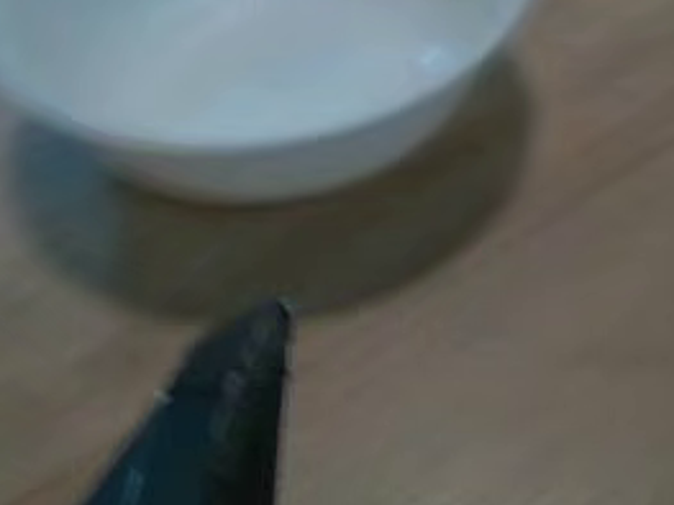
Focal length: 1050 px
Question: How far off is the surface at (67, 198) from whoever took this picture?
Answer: approximately 11.9 in

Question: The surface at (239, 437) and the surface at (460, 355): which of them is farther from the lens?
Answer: the surface at (460, 355)

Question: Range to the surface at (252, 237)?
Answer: approximately 11.3 in

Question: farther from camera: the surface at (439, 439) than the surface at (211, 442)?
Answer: yes

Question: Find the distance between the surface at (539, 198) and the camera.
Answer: approximately 11.2 in

